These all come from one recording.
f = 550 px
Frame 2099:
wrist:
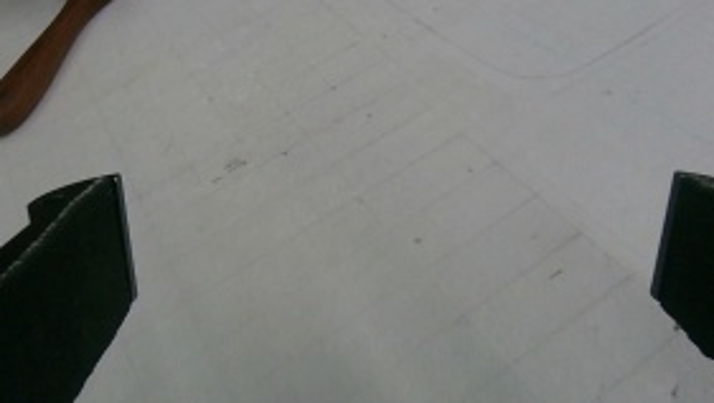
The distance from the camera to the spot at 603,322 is sixteen centimetres.
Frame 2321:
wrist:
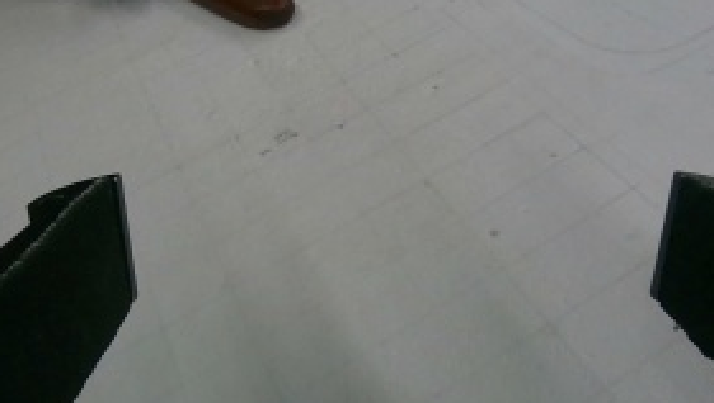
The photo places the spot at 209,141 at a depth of twenty-one centimetres.
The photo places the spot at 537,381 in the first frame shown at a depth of sixteen centimetres.
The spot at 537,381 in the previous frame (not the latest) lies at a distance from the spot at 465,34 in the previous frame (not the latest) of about sixteen centimetres.
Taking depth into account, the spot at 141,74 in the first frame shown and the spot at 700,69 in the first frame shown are twenty-five centimetres apart.
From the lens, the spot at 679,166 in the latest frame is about seventeen centimetres away.
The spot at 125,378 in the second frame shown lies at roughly sixteen centimetres from the camera.
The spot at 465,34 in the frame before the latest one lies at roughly twenty-five centimetres from the camera.
